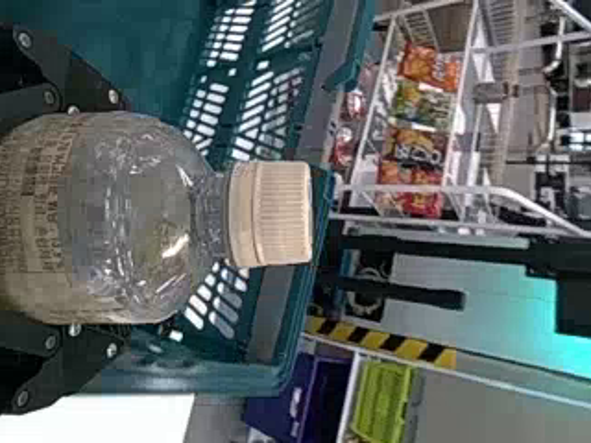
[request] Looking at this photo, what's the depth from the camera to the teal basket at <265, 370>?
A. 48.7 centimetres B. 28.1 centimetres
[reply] B.
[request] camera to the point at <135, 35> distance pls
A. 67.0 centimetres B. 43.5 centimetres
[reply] B.
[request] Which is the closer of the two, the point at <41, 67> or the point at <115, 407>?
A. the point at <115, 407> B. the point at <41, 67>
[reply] B.
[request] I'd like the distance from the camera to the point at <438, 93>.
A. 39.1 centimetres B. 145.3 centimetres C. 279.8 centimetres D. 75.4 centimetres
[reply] B.
